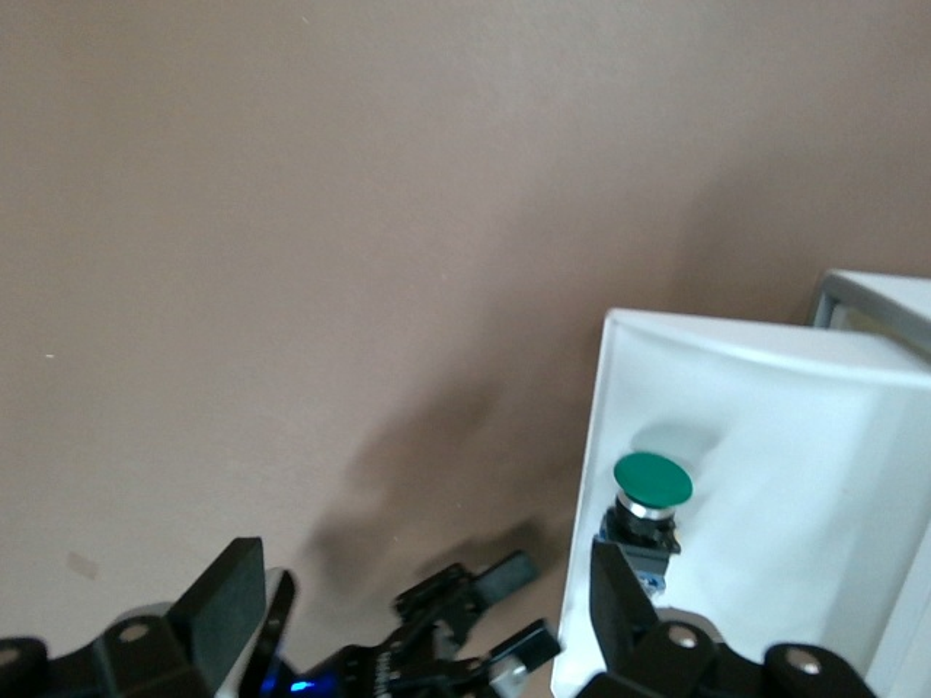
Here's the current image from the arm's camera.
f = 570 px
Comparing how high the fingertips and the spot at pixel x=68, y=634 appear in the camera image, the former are higher.
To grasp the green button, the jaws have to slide right.
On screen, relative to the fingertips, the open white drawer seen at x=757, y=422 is higher.
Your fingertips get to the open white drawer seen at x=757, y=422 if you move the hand 6 inches to the right, 1 inch up and 4 inches forward.
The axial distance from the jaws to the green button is 4 inches.
